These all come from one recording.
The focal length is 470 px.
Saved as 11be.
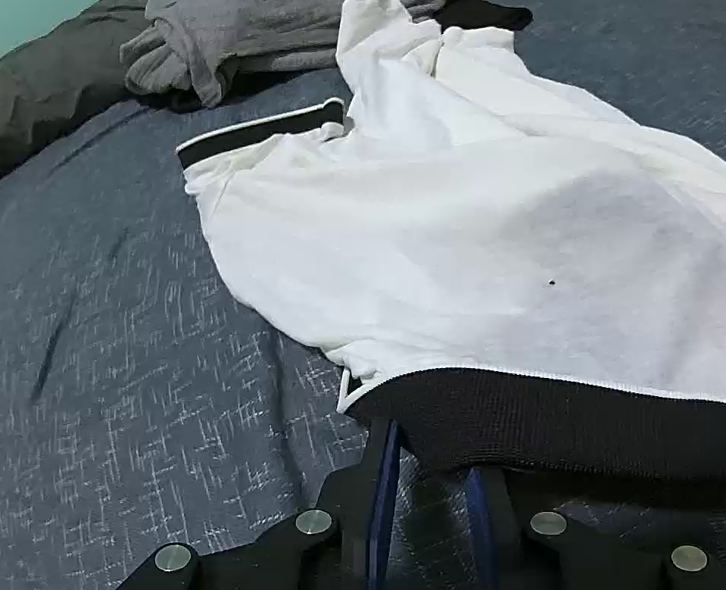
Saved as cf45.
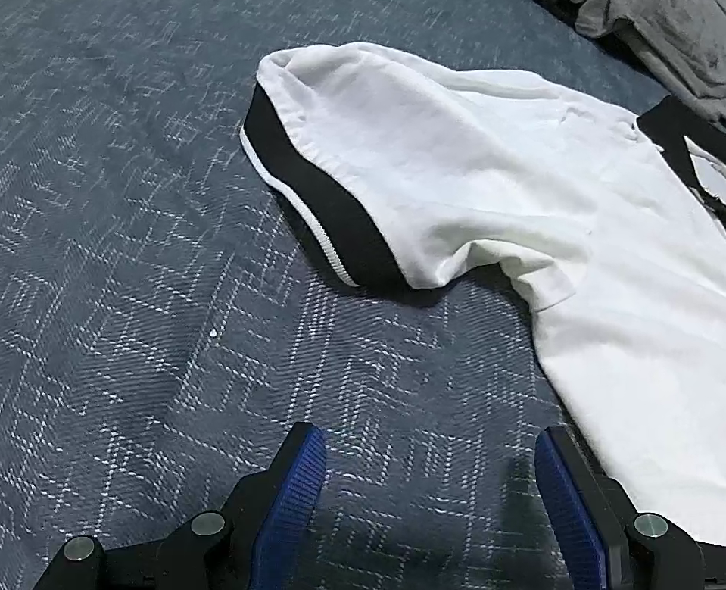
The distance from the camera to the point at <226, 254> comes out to 0.148 m.
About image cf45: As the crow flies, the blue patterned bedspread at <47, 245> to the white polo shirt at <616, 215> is 0.244 m.
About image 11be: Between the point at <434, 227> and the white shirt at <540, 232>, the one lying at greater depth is the point at <434, 227>.
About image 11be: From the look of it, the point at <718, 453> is 0.086 m from the camera.
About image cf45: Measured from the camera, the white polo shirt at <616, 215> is 0.205 m away.
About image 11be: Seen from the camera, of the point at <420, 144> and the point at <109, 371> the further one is the point at <420, 144>.
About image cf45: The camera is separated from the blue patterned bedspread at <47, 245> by 0.130 m.
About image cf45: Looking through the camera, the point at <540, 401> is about 0.147 m away.
